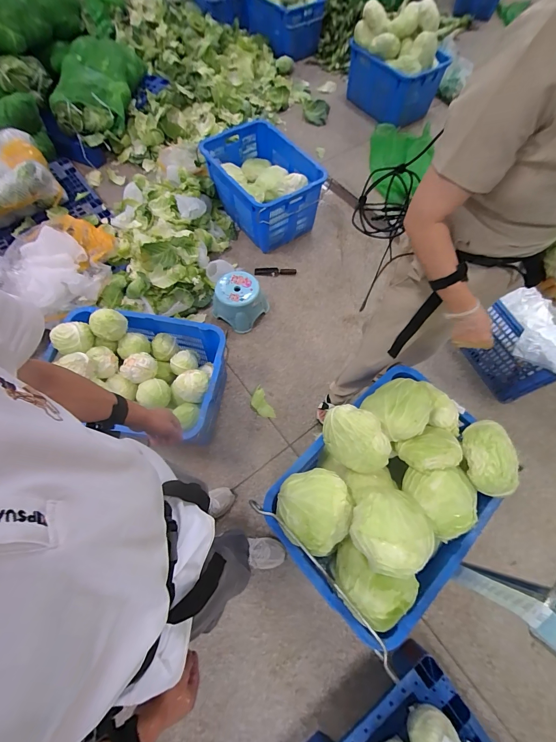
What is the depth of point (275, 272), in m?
1.800
